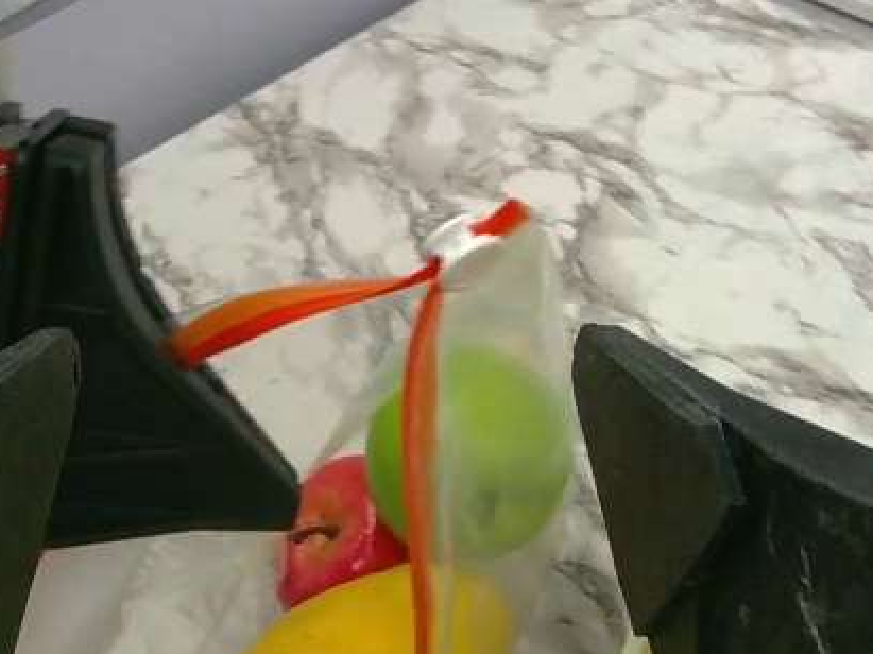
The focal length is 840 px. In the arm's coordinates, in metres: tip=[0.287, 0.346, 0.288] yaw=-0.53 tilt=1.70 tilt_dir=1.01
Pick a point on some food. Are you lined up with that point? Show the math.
Food: pixel (338, 542)
Going straight down, the gripper lands at: (447, 648)
Offset right in the picture ~ -0.046 m
Offset up in the picture ~ 0.065 m
Picture right, in the arm's axes = (cos(yaw), sin(yaw)) = (cos(-0.53), sin(-0.53)) = (0.863, -0.506)
Picture up, in the arm's axes = (-sin(yaw), cos(yaw)) = (0.506, 0.863)
Move = offset right * picture right + offset up * picture up = -0.046 * (0.863, -0.506) + 0.065 * (0.506, 0.863) = (-0.007, 0.079) m
Goal = tip + move = (0.287, 0.346) + (-0.007, 0.079) = (0.280, 0.425) m
Length of the move = sqrt((-0.007)**2 + 0.079**2) = 0.079 m
Lined up (within 0.02 m)? 0.079 >= 0.02, so no
